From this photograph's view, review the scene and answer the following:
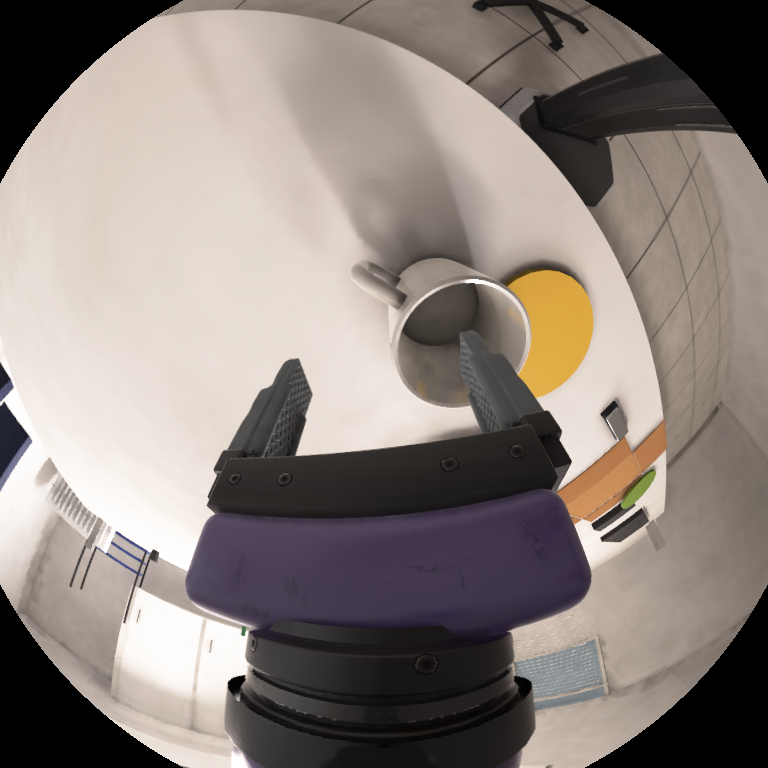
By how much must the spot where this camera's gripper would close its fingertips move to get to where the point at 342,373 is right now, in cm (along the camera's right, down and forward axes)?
(-4.0, 0.1, 10.9)

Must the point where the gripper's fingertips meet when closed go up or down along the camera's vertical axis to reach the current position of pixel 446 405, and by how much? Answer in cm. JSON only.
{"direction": "down", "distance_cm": 2.6}

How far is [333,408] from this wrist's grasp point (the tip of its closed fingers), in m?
0.151

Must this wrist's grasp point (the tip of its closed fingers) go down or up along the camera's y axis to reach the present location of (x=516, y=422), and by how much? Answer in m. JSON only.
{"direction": "down", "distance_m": 0.024}

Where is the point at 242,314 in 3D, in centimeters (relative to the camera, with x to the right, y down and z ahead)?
(-13.7, -6.7, 22.1)

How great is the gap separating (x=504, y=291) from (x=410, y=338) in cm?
11.6

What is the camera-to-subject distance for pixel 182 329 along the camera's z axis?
223 mm

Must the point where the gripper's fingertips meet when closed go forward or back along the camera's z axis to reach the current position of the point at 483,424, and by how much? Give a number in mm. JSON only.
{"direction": "back", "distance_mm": 42}

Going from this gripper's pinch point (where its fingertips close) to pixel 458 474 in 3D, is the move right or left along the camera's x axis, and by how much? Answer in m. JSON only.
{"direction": "right", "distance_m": 0.019}

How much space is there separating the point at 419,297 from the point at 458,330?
4.47 inches

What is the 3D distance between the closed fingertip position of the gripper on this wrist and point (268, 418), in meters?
0.073

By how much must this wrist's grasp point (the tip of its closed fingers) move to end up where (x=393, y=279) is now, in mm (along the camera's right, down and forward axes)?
(9, -67, 33)

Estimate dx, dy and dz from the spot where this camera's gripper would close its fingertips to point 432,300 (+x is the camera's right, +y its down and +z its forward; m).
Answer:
(0.044, -0.061, 0.062)

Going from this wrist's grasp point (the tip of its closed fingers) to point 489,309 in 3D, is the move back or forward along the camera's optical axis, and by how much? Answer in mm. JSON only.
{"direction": "forward", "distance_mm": 42}

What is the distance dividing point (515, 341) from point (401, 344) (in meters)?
0.086

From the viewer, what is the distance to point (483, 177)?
15.6 centimetres

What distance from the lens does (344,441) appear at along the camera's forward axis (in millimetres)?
319

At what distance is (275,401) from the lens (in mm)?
115

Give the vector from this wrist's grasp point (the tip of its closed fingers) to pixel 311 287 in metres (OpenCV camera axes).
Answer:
(-0.061, -0.073, 0.058)

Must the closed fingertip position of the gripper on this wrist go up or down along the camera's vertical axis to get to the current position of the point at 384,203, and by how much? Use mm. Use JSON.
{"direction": "up", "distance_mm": 131}
